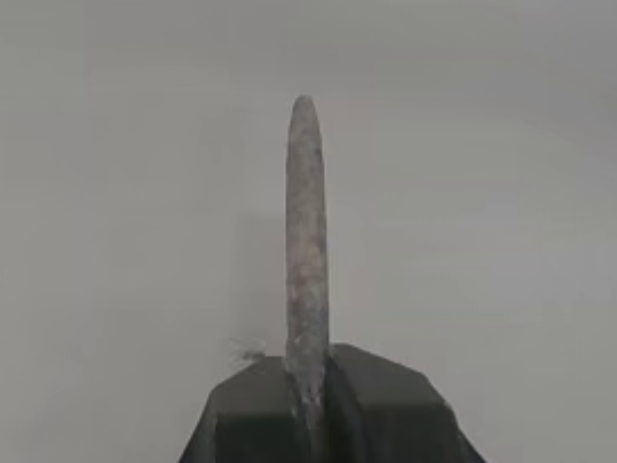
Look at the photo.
Prompt: How far from the camera would you say pixel <116, 266> is (cm)?
Response: 12.5 cm.

Prompt: Judging by depth only, is pixel <137, 182> nearer to the viewer than pixel <305, 289>?
Response: No.

Prompt: For this image, determine the depth of pixel <237, 209>. Give it in cm.
Response: 13.4 cm.

Prompt: Let me know the depth of pixel <293, 316>. Give it in cm.
Response: 9.9 cm.

Prompt: Next, the distance between pixel <293, 316> and pixel <112, 436>. Give it in cm.
Response: 2.9 cm.

Prompt: What is the depth value of pixel <48, 386> (cm)?
Response: 11.2 cm.

Prompt: Camera-to-pixel <112, 436> range (cm)?
Response: 10.8 cm.

Prompt: How distant is pixel <137, 182> from pixel <237, 209> (cm)?
Response: 1.6 cm.

